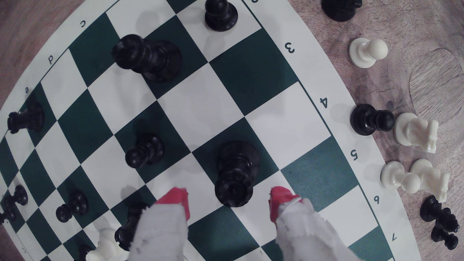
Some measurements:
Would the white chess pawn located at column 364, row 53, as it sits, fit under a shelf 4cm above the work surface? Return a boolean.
true

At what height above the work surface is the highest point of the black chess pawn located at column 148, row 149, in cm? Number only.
3.0

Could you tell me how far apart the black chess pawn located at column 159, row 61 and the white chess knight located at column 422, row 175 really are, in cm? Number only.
17.2

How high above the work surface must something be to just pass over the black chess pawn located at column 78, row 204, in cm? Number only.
3.0

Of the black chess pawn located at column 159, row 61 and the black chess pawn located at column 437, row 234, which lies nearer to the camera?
black chess pawn located at column 159, row 61

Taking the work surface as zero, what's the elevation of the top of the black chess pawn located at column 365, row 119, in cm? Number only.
3.0

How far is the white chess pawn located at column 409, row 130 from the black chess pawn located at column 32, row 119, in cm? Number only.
25.1

